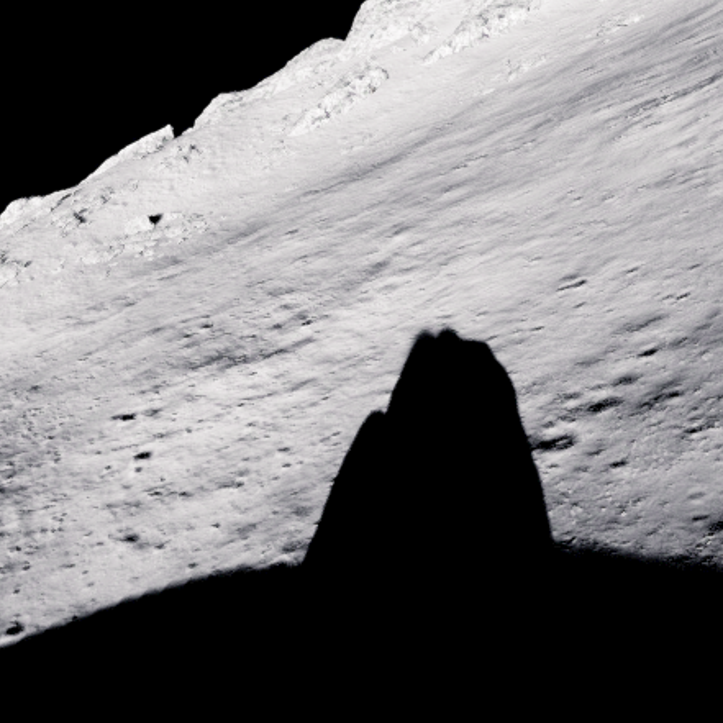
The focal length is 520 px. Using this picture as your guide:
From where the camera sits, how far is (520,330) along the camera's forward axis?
14185mm

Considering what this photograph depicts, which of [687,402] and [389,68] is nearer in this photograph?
[687,402]

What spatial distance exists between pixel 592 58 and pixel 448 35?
78.8 feet

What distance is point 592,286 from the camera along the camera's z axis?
45.3ft

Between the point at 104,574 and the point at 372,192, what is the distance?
25.2m

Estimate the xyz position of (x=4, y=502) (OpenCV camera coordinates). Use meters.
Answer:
(-12.20, 4.81, 19.18)

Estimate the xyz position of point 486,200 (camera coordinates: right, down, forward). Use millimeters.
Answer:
(5563, -7138, 22699)

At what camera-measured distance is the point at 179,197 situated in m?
50.6

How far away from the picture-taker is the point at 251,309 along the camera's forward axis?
25.2 m

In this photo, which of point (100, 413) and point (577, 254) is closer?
point (577, 254)

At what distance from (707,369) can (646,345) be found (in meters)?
1.69

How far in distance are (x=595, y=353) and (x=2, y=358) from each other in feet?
126

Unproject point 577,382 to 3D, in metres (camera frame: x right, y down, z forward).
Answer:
(4.80, 0.46, 11.25)

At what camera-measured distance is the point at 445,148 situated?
3393 centimetres

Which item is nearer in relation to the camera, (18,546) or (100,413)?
(18,546)

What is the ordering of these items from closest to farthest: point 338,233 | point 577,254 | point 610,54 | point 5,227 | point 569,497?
point 569,497, point 577,254, point 338,233, point 610,54, point 5,227

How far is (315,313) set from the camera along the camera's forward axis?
21911 millimetres

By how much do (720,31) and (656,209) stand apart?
63.7 feet

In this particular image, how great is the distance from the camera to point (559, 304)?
14053mm

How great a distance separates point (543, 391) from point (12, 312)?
43.7m

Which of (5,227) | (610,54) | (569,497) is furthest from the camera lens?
(5,227)

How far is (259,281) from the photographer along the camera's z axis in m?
27.7

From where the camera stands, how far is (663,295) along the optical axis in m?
11.9
